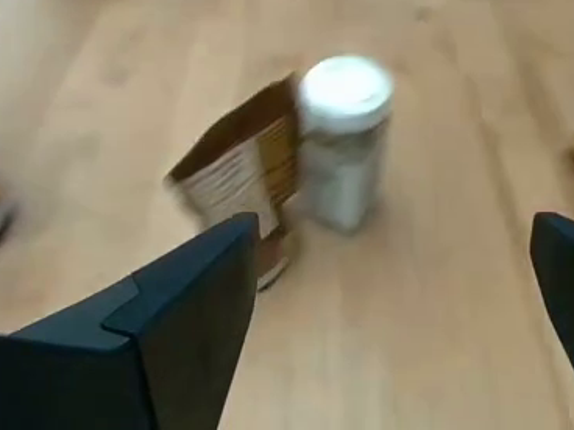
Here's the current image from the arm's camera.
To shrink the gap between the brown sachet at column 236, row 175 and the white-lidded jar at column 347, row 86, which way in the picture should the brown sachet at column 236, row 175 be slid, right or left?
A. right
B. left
A
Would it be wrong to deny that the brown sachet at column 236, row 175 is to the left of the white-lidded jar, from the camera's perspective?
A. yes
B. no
A
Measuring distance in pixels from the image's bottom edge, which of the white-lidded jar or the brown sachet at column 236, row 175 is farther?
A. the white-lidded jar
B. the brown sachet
A
